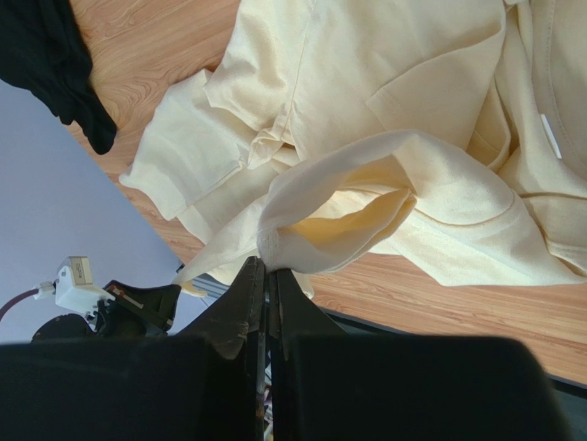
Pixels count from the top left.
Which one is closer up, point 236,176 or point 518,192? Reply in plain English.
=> Point 518,192.
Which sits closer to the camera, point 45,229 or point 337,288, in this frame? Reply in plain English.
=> Point 337,288, it seems.
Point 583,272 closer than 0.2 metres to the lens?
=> no
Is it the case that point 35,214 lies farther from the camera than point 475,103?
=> yes
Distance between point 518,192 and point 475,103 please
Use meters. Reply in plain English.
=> Looks like 0.068 metres.
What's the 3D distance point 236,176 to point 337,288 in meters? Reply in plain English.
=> I'd say 0.200 metres.
